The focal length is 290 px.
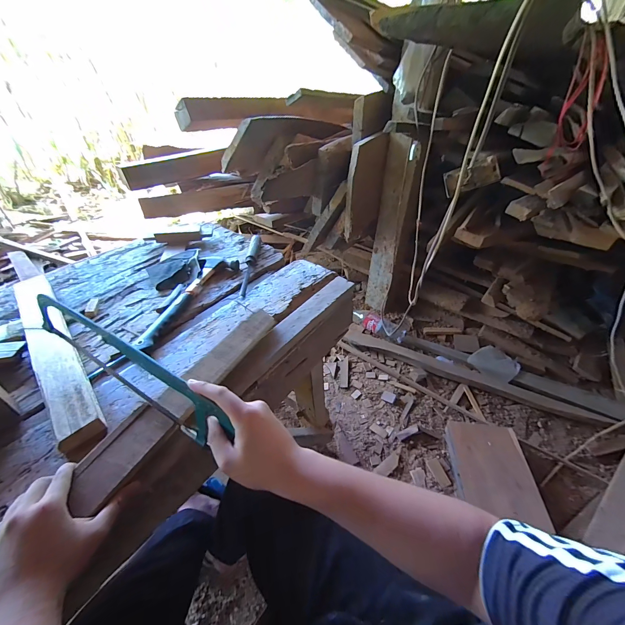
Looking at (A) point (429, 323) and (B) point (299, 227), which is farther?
(B) point (299, 227)

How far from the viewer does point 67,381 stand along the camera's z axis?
470mm

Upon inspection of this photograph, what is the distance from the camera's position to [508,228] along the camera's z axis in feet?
4.14

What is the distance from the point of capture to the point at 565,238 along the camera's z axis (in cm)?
110.9

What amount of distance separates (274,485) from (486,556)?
0.723 feet

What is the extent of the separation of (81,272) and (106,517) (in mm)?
639

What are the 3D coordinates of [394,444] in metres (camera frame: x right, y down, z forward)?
(0.316, 0.505, 1.128)

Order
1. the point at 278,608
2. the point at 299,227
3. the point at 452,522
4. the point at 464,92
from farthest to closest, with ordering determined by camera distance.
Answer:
the point at 299,227
the point at 464,92
the point at 278,608
the point at 452,522

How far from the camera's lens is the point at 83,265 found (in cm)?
78.4

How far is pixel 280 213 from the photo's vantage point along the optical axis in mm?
1534

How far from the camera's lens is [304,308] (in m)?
0.64

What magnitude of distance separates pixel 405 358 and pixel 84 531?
1.29 metres

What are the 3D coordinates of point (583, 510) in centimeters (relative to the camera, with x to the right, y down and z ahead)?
(88.3, 64.4, 95.6)

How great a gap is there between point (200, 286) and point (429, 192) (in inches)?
39.05

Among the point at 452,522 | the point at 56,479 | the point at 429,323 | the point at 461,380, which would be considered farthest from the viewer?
the point at 429,323

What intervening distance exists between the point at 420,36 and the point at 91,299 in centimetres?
90.2

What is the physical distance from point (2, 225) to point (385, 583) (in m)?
2.61

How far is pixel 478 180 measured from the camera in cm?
64.1

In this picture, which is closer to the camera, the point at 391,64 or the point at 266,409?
the point at 266,409

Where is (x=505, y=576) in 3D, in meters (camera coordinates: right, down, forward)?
(0.174, 0.238, 0.266)

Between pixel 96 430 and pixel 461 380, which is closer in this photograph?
pixel 96 430

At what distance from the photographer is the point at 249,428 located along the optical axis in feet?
1.06

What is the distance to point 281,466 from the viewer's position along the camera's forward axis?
1.075ft
